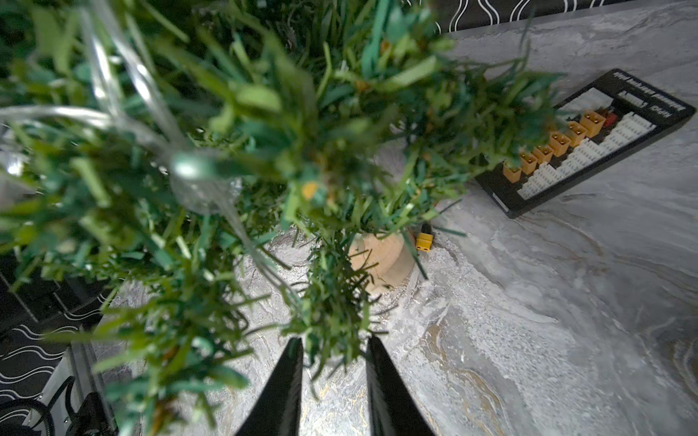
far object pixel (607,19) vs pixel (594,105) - Pixel (607,19)
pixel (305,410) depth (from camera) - 64 mm
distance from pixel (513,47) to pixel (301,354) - 399 mm
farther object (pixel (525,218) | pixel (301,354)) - Pixel (525,218)
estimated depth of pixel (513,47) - 304 mm
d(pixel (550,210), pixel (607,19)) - 220 mm
